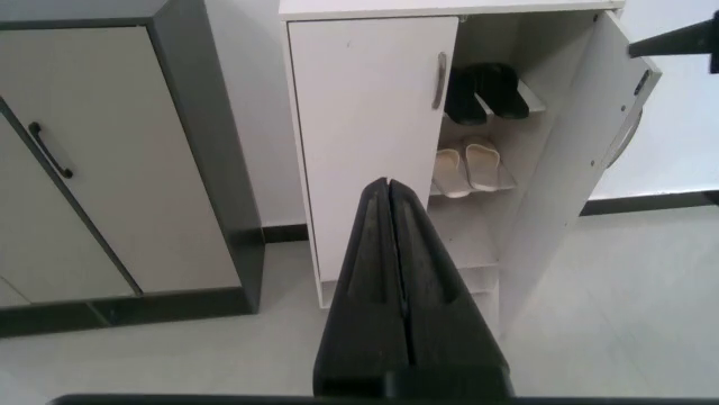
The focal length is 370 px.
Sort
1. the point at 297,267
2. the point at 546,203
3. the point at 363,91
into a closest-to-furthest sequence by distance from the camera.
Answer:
1. the point at 363,91
2. the point at 546,203
3. the point at 297,267

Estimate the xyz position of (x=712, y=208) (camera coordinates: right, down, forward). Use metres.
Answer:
(1.237, 0.000, 1.266)

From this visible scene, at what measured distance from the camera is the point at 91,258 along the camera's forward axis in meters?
0.771

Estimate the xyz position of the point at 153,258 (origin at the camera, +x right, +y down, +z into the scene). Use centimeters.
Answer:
(-44.4, 10.7, 79.3)

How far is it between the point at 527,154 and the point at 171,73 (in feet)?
2.261

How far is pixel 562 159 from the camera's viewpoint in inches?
26.20

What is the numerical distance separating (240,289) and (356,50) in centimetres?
63.5

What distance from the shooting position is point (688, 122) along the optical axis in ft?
3.404

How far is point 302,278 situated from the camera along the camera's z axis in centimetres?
106.8

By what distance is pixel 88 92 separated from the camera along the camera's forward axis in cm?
53.6

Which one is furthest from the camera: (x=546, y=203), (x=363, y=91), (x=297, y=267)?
(x=297, y=267)

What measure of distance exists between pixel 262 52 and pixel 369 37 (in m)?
0.353

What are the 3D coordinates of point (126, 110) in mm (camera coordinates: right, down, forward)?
(-357, -151, 562)

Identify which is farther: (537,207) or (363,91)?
(537,207)

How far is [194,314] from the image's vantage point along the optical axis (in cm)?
95.5

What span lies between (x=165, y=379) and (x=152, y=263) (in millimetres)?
299

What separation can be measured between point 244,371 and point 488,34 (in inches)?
37.96

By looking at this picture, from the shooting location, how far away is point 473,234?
100.7 cm

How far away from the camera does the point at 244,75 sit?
0.811m

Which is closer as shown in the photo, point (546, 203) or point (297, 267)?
point (546, 203)

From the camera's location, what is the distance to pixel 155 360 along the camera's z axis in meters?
0.906

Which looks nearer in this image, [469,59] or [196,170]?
[196,170]

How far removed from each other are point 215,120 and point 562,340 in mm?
1002
